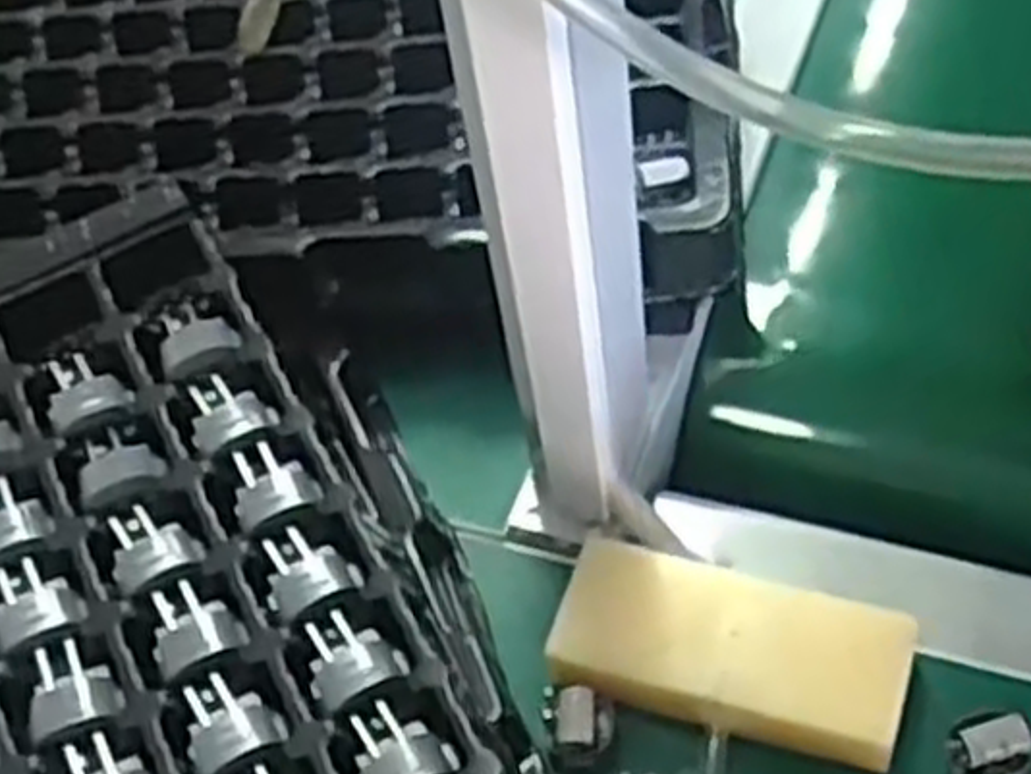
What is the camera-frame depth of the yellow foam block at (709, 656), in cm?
47.8
